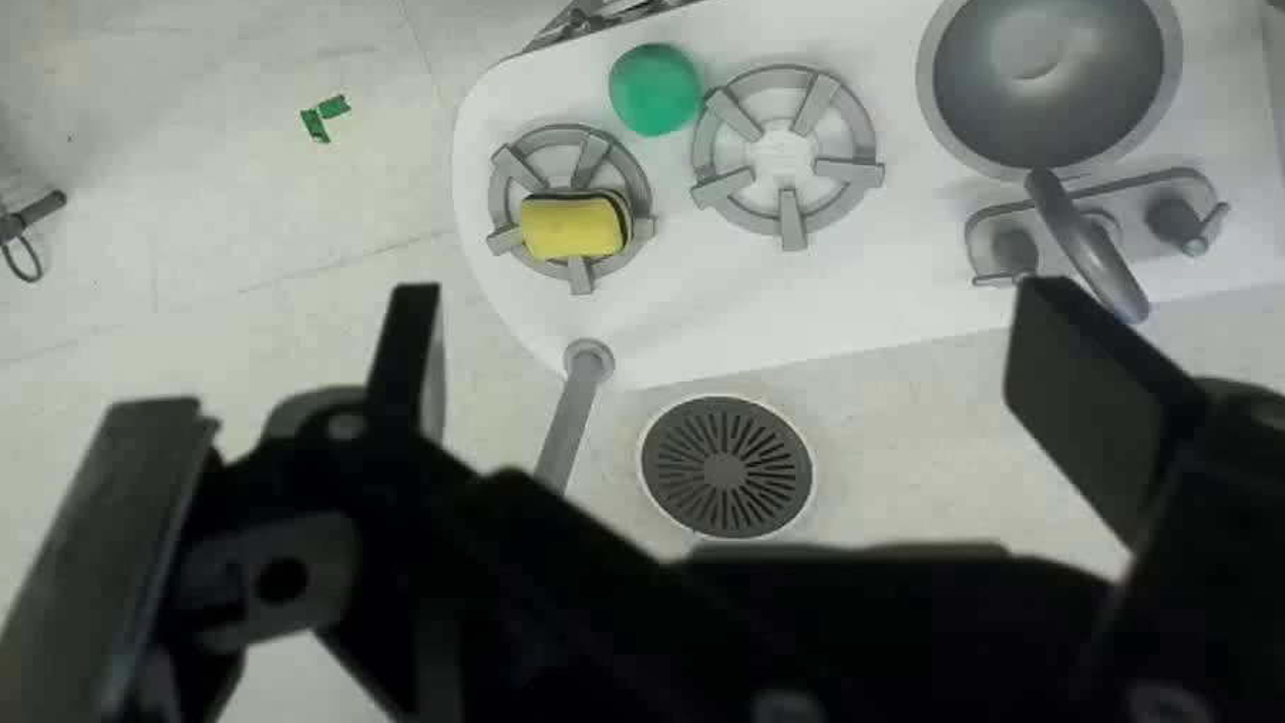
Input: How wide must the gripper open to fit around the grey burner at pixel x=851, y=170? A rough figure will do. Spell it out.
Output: fourteen centimetres
